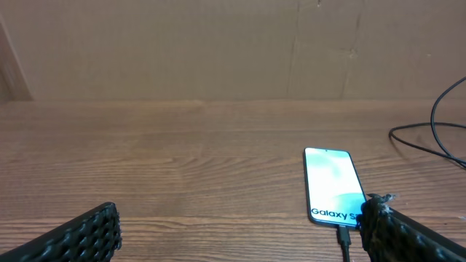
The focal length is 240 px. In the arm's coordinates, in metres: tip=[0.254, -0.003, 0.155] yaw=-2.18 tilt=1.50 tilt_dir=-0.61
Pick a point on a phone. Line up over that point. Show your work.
Phone: at (333, 188)
Where the gripper would land: below the image
Error right in the image ≈ 0.143 m
Error up in the image ≈ 0.179 m
Image right, in the arm's axes = (cos(yaw), sin(yaw)) = (cos(-2.18), sin(-2.18)) = (-0.572, -0.820)
Image up, in the arm's axes = (-sin(yaw), cos(yaw)) = (0.820, -0.572)
Move = error right × image right + error up × image up = 0.143 × (-0.572, -0.820) + 0.179 × (0.820, -0.572) = (0.065, -0.220) m
New position = tip + move = (0.254, -0.003) + (0.065, -0.220) = (0.319, -0.223) m
Distance to move = √(0.065² + (-0.220)²) = 0.229 m
Lined up already (within 0.02 m)? 0.229 ≥ 0.02, so no
